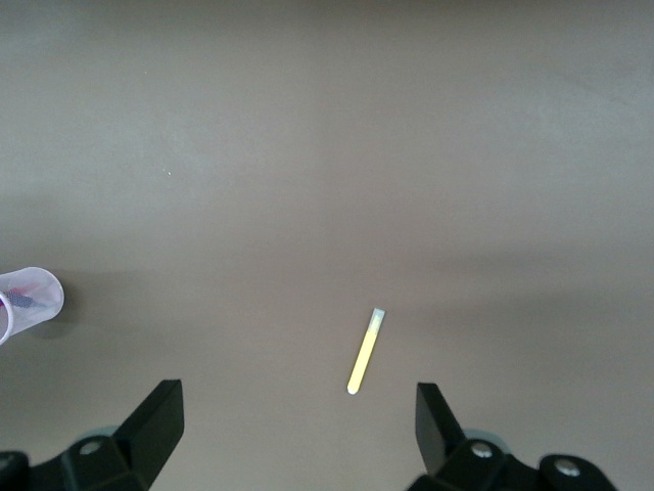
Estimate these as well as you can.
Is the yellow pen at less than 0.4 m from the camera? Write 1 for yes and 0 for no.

0

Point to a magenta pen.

Not in this picture.

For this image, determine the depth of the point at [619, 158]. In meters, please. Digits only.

0.525

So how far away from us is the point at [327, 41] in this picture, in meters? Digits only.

0.516

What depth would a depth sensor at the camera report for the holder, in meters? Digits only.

0.513

